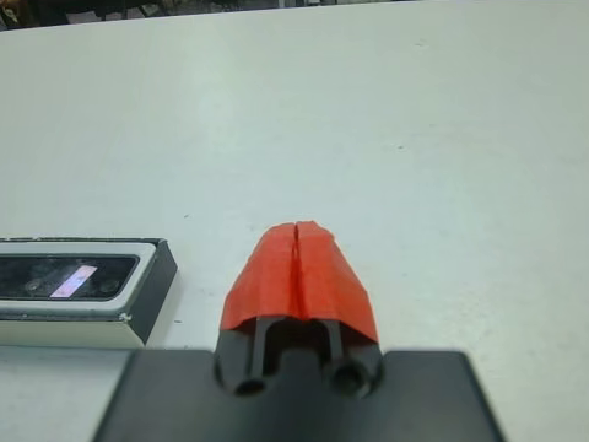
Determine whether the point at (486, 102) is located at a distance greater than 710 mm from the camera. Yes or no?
no
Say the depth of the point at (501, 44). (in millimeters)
Estimated at 387 mm.
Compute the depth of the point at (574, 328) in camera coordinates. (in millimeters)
The depth is 139 mm.
